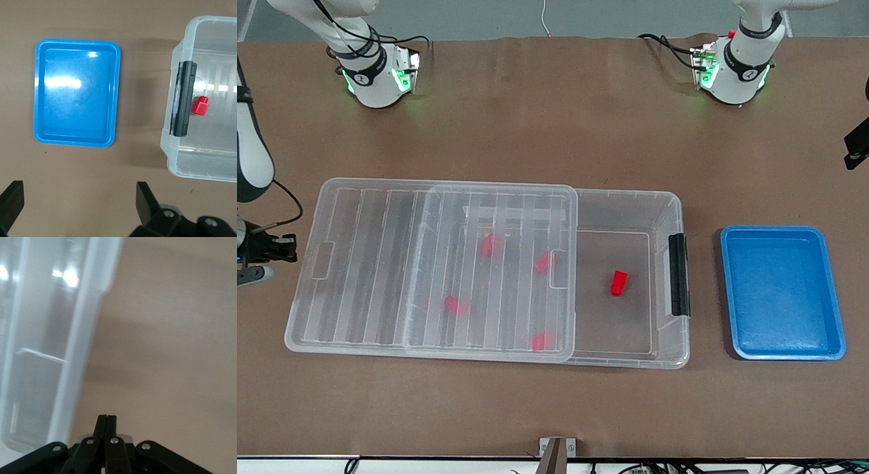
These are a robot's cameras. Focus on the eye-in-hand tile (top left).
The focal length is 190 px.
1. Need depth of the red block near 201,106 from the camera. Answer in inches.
It's 22.8 in away.
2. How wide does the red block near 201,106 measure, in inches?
The red block near 201,106: about 1.6 in.
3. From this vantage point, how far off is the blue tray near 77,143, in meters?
I'd estimate 0.626 m.
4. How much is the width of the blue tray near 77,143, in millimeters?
It's about 263 mm across.
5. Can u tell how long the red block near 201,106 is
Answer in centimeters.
6.0 cm or so.
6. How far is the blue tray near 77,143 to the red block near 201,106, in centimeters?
Best guess: 40.0 cm.
